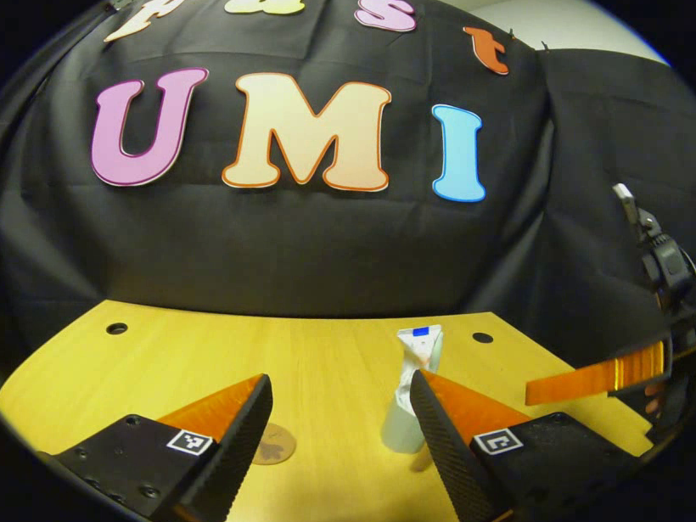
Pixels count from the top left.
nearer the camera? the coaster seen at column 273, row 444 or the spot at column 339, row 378 coaster seen at column 273, row 444
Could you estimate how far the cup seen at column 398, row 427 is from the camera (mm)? 255
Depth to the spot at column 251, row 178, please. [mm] 494
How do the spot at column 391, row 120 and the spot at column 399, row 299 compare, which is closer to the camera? spot at column 391, row 120
